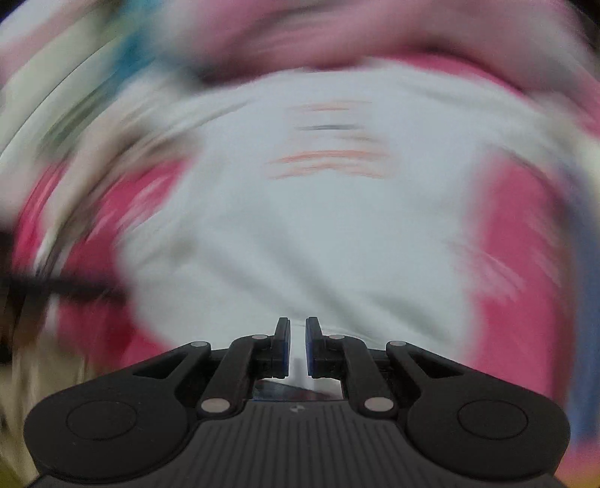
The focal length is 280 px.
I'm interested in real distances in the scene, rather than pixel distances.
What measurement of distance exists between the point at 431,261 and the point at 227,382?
24.8 centimetres

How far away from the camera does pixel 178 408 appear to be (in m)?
0.05

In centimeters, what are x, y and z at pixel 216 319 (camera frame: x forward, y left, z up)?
(28.5, 8.5, -6.8)

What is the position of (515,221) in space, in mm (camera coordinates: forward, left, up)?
(256, -259, 41)

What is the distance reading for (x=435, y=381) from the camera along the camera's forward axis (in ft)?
0.20

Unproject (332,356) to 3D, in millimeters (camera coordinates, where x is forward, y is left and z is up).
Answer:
(88, -12, -33)

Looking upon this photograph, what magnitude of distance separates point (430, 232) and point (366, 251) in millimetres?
74

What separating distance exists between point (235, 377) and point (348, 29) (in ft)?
1.87

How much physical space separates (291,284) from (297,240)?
0.156 feet

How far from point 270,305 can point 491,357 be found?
22.8 centimetres

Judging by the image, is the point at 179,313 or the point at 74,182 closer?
the point at 179,313

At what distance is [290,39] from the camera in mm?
437

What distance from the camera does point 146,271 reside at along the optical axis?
13.28 inches

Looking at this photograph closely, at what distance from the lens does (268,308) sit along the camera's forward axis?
278mm

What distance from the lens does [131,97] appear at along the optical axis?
412 millimetres

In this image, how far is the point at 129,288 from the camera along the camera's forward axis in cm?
33.3

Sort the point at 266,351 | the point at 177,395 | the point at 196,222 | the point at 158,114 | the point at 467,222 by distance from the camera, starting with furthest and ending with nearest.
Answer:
the point at 158,114 → the point at 196,222 → the point at 467,222 → the point at 266,351 → the point at 177,395

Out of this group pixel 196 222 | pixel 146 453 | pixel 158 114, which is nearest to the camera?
pixel 146 453

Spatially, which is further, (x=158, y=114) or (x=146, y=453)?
(x=158, y=114)

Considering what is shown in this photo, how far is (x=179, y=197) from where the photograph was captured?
1.244ft

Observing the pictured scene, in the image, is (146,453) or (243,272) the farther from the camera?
(243,272)

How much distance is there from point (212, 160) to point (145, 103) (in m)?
0.22

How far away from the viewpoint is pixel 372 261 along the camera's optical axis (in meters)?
0.27
